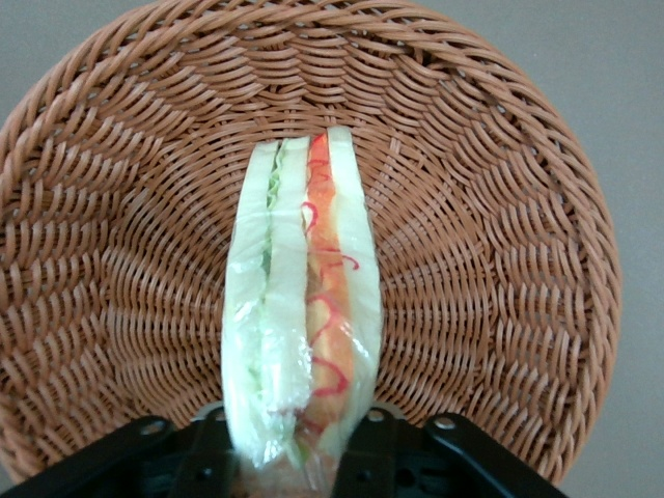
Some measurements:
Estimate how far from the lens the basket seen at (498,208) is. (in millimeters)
Approximately 204 mm.

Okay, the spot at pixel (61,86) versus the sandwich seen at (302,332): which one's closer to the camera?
The sandwich seen at (302,332) is closer.

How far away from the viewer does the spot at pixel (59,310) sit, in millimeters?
The depth is 202 mm.

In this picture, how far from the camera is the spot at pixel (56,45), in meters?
I'd say 0.211 m.

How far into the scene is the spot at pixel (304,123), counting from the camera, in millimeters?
Somewhere near 208 mm.

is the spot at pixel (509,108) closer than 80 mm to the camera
no

